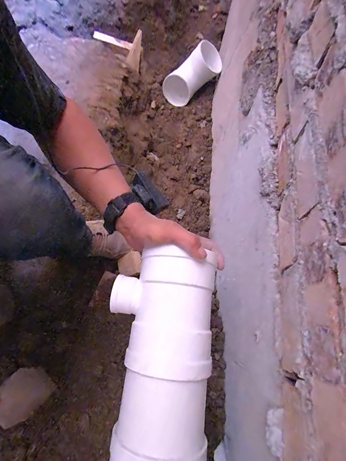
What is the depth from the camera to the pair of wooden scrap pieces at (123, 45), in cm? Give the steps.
Edges: (92, 37), (142, 37)
True size across the view ≈ 20.2 cm
Size in pixels = 142 - 92 = 50 px
Focal length ≈ 230 px
Depth = focal length × true size / size in pixels = 230 × 20.2 / 50 = 92.9 cm
